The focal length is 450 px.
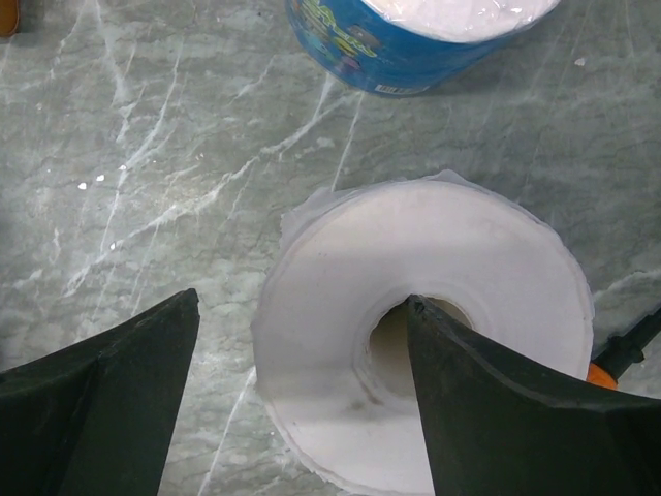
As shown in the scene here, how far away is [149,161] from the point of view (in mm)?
235

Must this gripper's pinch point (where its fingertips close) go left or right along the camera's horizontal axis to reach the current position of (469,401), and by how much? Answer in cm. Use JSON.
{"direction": "right", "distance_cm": 3.7}

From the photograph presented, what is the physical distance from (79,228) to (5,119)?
68 mm

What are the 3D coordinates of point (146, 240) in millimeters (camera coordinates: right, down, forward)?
(-100, -4, 240)

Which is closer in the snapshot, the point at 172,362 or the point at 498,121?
the point at 172,362

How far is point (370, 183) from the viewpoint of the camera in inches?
9.54

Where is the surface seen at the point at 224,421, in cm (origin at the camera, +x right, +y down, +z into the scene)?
(-6.1, 9.9, 25.6)

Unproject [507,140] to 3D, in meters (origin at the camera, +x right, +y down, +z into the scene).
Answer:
(0.095, -0.058, 0.243)

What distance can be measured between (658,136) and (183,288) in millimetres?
272

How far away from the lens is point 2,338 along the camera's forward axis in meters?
0.243

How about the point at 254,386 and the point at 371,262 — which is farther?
the point at 254,386

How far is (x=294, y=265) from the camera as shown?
143 mm

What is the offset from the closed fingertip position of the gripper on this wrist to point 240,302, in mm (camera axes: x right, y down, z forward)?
(-40, 12, 98)

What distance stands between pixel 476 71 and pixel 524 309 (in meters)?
0.145

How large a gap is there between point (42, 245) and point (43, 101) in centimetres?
7.6

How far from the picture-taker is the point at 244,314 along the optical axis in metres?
0.248

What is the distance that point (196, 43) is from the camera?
22.8cm

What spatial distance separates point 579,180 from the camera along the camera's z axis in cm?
24.8

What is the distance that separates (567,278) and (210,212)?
0.172 m

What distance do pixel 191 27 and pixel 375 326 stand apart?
0.181m

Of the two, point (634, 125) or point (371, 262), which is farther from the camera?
point (634, 125)

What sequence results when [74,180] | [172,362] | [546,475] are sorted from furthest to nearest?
[74,180] > [172,362] > [546,475]

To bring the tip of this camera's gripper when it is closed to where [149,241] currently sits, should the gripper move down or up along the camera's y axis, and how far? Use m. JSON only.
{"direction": "up", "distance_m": 0.022}

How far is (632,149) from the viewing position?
0.811 feet

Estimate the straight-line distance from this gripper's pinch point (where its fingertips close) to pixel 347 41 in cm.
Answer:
10.1

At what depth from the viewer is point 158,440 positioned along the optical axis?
0.368 ft

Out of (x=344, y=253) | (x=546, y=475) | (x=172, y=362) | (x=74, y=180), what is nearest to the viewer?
(x=546, y=475)
